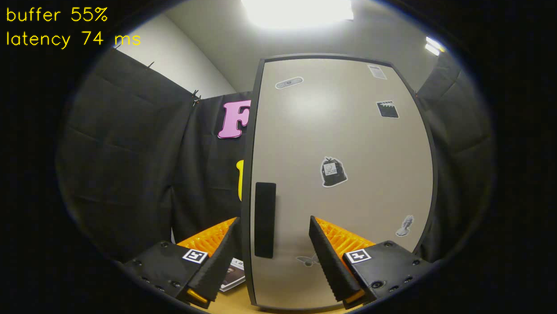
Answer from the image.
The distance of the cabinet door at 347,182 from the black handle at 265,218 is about fourteen centimetres.
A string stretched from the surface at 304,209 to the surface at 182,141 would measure one hundred three centimetres.
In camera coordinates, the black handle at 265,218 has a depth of eighteen centimetres.
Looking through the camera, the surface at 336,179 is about twenty centimetres away.
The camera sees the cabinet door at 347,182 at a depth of twenty centimetres.
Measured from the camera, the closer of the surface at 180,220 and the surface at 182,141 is the surface at 180,220.
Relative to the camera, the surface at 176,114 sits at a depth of eighty-five centimetres.
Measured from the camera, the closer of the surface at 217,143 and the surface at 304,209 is the surface at 304,209.
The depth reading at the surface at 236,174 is eighty-one centimetres.
